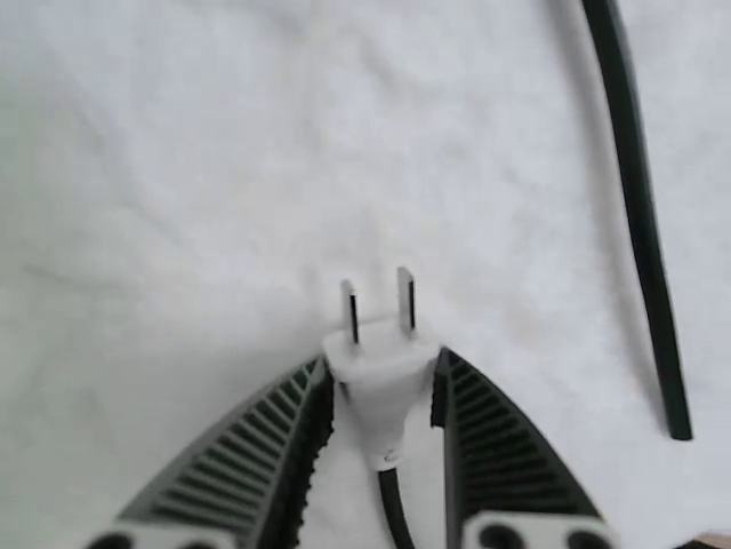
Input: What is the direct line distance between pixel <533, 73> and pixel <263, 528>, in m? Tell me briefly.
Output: A string stretched from pixel <533, 73> to pixel <263, 528> would measure 0.093 metres.
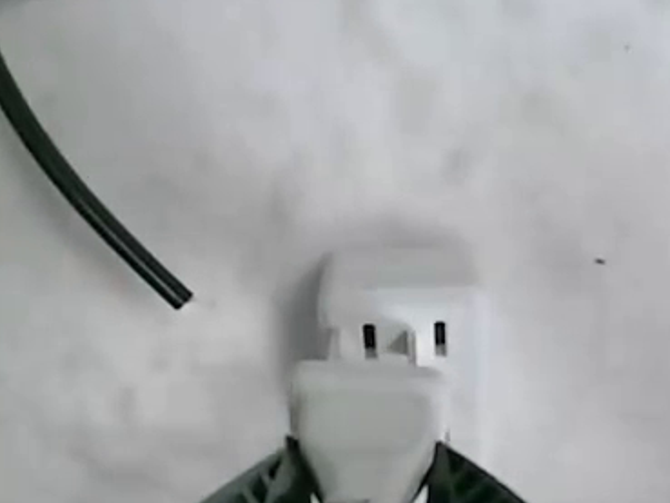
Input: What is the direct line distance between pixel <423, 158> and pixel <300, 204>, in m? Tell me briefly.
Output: A string stretched from pixel <423, 158> to pixel <300, 204> would measure 0.022 metres.
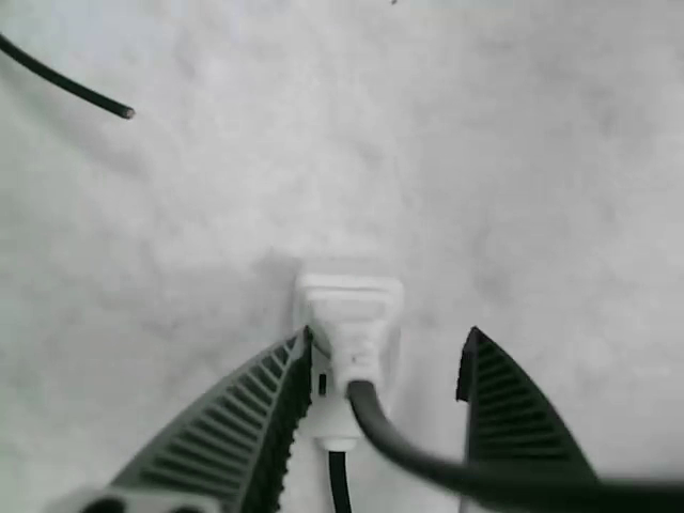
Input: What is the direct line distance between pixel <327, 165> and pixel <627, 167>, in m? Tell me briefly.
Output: A string stretched from pixel <327, 165> to pixel <627, 167> would measure 0.083 metres.
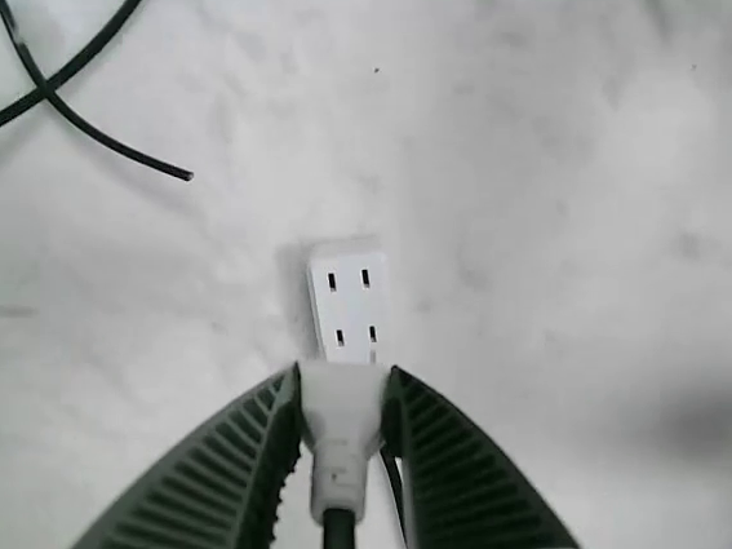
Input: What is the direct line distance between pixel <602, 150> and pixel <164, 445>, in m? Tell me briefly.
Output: A string stretched from pixel <602, 150> to pixel <164, 445> would measure 0.213 metres.
